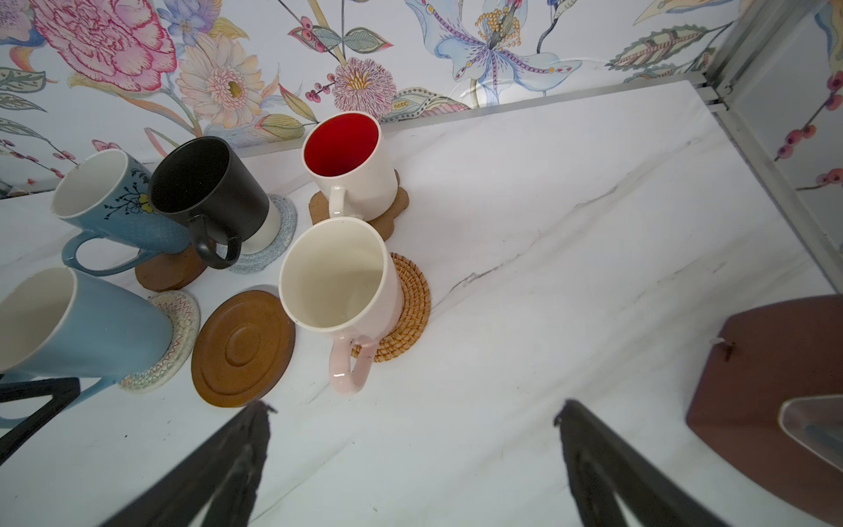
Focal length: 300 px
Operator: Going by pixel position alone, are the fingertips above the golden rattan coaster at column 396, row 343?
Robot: nope
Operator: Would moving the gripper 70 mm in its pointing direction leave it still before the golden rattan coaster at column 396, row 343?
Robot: yep
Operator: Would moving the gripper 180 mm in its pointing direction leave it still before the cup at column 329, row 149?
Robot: yep
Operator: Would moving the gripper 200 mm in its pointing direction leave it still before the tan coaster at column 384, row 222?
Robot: yep
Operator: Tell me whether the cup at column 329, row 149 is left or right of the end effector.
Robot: left
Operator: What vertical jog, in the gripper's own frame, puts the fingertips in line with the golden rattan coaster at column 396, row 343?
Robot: 109 mm down
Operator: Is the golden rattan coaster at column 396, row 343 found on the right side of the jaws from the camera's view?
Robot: nope
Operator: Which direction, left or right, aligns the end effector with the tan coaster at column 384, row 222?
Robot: left
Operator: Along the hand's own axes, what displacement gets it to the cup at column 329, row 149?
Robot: 95 mm left / 37 mm up / 281 mm forward
